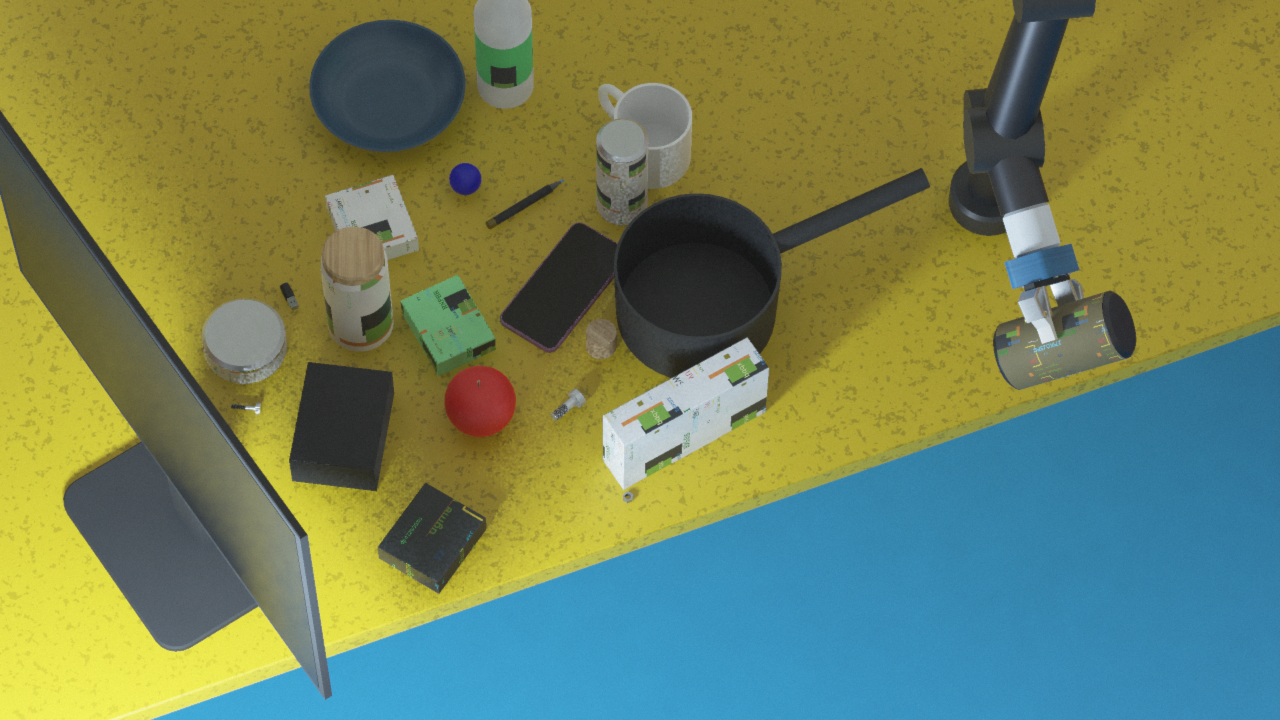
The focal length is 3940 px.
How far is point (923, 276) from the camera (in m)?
4.084
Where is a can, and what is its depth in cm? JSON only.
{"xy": [1075, 346], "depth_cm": 369.3}
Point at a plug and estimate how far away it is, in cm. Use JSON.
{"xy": [289, 295], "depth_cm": 405.5}
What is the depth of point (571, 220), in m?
4.113
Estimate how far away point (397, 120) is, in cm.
416.5
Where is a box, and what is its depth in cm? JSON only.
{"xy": [685, 413], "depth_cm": 389.8}
